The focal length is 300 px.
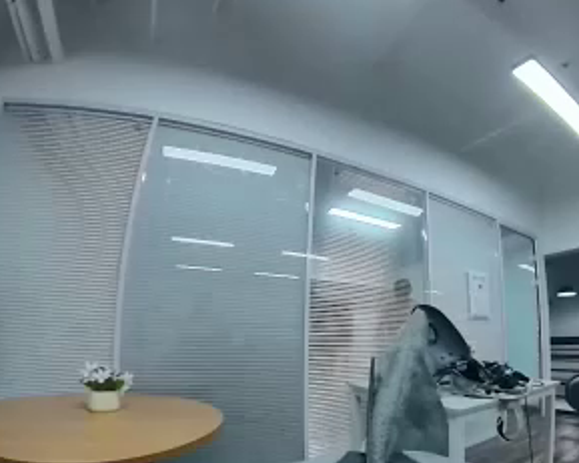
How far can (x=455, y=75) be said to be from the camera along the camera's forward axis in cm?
253.3

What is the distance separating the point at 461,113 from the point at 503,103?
18.93 inches

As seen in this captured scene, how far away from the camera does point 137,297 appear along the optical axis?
1653mm

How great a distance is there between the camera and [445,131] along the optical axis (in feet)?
9.68

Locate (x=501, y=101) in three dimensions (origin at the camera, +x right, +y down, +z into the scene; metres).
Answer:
(2.038, -1.461, 2.589)

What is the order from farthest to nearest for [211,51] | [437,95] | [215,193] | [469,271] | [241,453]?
1. [437,95]
2. [469,271]
3. [211,51]
4. [215,193]
5. [241,453]

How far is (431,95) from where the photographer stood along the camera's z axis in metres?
2.89

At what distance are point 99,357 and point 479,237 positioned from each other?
10.717 feet

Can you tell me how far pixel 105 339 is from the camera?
1.53 meters

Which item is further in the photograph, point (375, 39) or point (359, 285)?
point (375, 39)

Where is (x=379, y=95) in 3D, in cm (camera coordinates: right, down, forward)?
(77.7, -130.2, 273.2)

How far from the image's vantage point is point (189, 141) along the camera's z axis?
2033 mm

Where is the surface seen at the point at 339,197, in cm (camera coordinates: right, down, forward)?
(36.3, -25.9, 226.9)

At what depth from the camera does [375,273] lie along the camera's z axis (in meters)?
2.17

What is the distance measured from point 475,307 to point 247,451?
2331 mm

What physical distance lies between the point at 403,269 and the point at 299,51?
2.05 m

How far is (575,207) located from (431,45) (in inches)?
107.72

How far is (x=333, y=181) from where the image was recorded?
229.4 cm

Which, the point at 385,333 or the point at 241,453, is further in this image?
the point at 385,333

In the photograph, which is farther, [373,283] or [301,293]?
[373,283]

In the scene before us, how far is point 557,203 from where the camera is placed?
10.134 feet

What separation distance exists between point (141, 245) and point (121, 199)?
30.4 centimetres

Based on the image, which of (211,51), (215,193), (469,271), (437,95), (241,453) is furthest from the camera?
(437,95)
